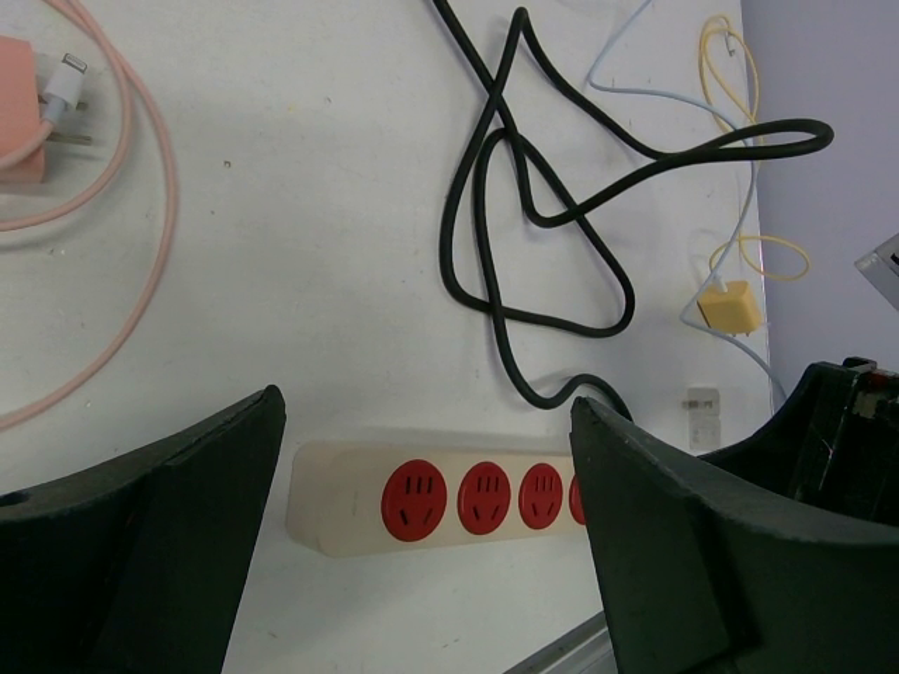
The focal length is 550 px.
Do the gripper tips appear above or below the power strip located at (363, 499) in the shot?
above
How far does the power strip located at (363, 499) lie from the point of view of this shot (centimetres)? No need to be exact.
24
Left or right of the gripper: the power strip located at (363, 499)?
left
